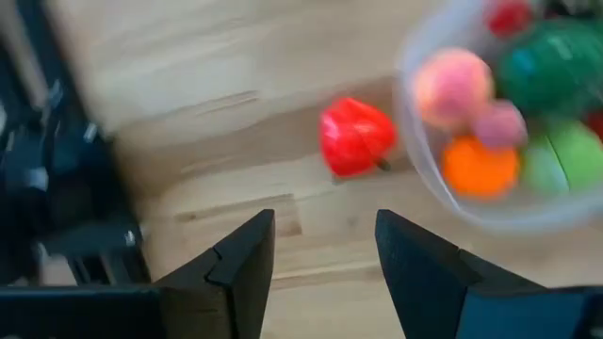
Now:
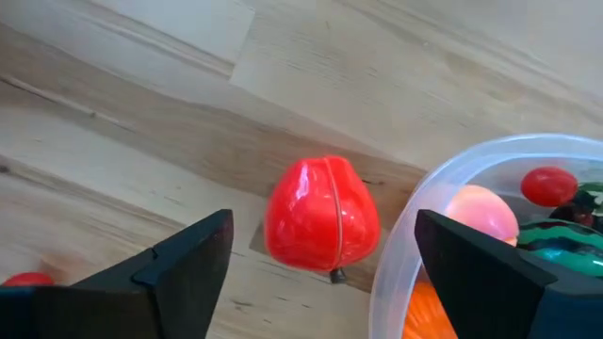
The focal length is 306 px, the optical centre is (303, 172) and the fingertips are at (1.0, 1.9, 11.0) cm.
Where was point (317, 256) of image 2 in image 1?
[362, 161]
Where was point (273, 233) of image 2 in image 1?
[332, 166]
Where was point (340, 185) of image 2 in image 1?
[351, 115]
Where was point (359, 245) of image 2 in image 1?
[383, 141]
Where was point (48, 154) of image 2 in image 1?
[207, 198]
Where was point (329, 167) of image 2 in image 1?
[339, 109]
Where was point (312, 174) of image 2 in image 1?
[335, 119]
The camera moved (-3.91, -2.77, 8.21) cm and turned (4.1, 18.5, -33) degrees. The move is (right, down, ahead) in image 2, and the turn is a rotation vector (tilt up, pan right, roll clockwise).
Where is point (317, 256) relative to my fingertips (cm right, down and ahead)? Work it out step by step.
Match in image 1: (362, 161)
Lens distortion: small
Corrected for the turn = (362, 161) rotated by (-4.1, -18.5, 33) degrees = (258, 188)
Shift in y = 188 - 256 = -68 px
Pixels from centre = 188 - 172 = 16 px
Depth = (focal length * move down - pixels from centre * move ahead) / shift = (306 * (-2.77) - 16 * 8.21) / (-68) = (-847.62 - 131.36) / (-68) = -978.98 / (-68) = 14.4 cm
Right of the camera = (x - centre x) * depth / focal length = (317 - 303) * 14.4 / 306 = 0.7 cm
Down from the camera = (y - centre y) * depth / focal length = (256 - 172) * 14.4 / 306 = 4.0 cm
From the fingertips = (right, down, depth) - fingertips = (0.7, 4.0, 14.4) - (1.0, 1.9, 11.0) = (-0.3, 2.1, 3.4) cm
If I closed now, would that point be between the fingertips? no
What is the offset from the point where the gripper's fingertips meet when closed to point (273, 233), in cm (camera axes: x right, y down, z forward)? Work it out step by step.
Match in image 1: (332, 166)
Lens distortion: small
Corrected for the turn = (332, 166) rotated by (-4.1, -18.5, 33) degrees = (230, 176)
Shift in y = 176 - 233 = -57 px
Pixels from centre = 176 - 172 = 4 px
Depth = (focal length * move down - pixels from centre * move ahead) / shift = (306 * (-2.77) - 4 * 8.21) / (-57) = (-847.62 - 32.84) / (-57) = -880.46 / (-57) = 15.4 cm
Right of the camera = (x - centre x) * depth / focal length = (273 - 303) * 15.4 / 306 = -1.5 cm
Down from the camera = (y - centre y) * depth / focal length = (233 - 172) * 15.4 / 306 = 3.1 cm
From the fingertips = (right, down, depth) - fingertips = (-1.5, 3.1, 15.4) - (1.0, 1.9, 11.0) = (-2.5, 1.2, 4.4) cm
If I closed now, would that point be between the fingertips? no
